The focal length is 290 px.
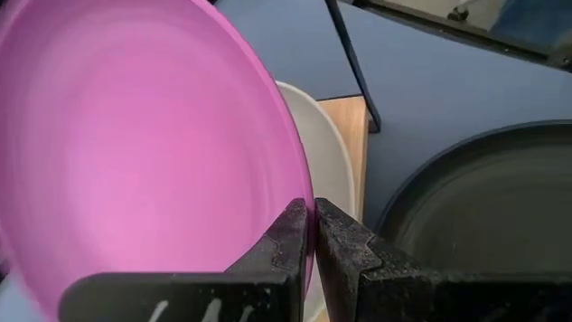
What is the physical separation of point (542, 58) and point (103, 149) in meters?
0.281

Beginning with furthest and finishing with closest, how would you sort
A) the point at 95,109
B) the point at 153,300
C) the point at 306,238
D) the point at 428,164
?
the point at 428,164 > the point at 95,109 > the point at 306,238 > the point at 153,300

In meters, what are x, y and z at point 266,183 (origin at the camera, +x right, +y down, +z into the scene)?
(-0.008, 0.009, 0.120)

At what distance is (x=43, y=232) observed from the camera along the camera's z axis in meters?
0.149

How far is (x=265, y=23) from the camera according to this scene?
0.365 m

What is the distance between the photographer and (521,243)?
17.2 centimetres

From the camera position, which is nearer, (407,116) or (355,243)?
(355,243)

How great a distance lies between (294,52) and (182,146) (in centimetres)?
23.2

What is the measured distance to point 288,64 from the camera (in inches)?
12.61

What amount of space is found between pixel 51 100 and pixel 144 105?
0.050m

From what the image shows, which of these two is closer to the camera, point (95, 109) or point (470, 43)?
point (95, 109)

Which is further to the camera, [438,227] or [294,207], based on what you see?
[438,227]

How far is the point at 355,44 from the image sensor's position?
28.9 centimetres

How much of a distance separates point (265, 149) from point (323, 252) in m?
0.048

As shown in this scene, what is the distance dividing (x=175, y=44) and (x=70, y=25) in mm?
49

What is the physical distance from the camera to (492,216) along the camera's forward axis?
183 mm

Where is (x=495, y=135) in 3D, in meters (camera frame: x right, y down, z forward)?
(0.128, -0.016, 0.177)

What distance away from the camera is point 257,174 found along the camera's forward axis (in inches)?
4.80

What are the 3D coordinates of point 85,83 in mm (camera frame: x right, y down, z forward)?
(-92, -35, 134)

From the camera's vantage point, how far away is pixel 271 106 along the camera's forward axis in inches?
4.28

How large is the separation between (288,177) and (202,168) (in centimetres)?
4.1

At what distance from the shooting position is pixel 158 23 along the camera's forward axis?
11.6cm

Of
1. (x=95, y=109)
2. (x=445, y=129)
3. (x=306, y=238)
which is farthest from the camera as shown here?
(x=445, y=129)
